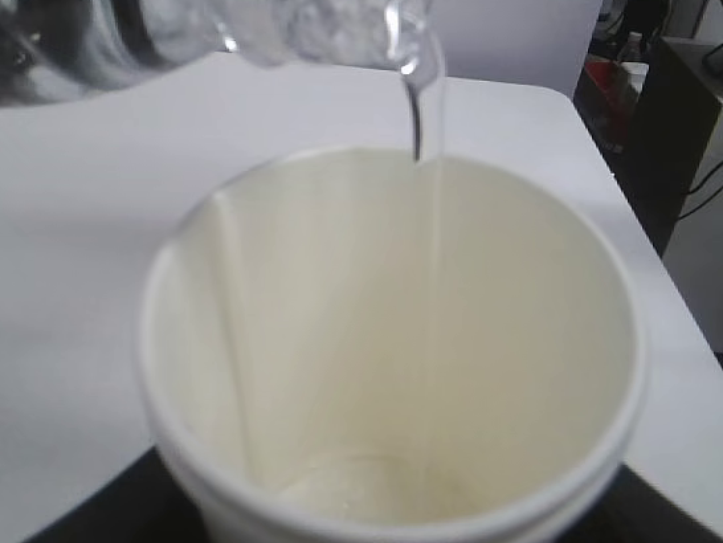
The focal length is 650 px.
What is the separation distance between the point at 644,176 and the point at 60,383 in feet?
4.316

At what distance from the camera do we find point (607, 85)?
1.753m

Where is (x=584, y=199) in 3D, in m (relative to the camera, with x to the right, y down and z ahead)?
(0.155, -0.050, 0.450)

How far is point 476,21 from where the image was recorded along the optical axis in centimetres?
63.0

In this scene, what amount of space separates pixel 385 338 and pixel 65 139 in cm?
39.0

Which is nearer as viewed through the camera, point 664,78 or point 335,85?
point 335,85

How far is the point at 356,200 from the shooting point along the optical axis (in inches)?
4.72

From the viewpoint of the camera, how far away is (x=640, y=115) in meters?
1.414

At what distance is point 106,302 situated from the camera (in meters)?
0.322

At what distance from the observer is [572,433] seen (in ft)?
0.334

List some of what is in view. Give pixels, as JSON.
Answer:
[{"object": "thin stream", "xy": [425, 118]}]

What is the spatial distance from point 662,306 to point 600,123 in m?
1.482

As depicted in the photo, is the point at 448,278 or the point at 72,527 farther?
the point at 448,278

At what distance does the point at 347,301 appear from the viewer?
5.20 inches

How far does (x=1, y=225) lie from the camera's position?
0.365m

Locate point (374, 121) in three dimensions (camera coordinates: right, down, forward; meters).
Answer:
(0.010, -0.122, 0.524)

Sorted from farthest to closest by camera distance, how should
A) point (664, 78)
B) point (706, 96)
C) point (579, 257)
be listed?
1. point (664, 78)
2. point (706, 96)
3. point (579, 257)

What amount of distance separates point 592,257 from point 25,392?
252mm
